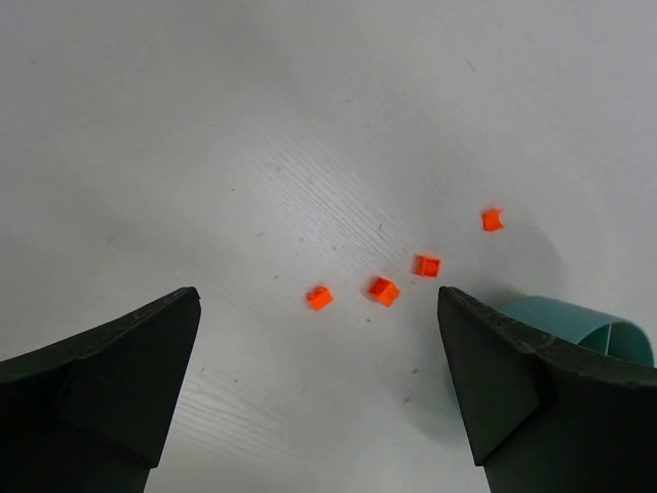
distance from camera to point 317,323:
30 cm
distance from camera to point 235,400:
28 cm
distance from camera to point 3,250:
21 cm
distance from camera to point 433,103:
31 cm
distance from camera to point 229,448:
28 cm
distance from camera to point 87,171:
22 cm
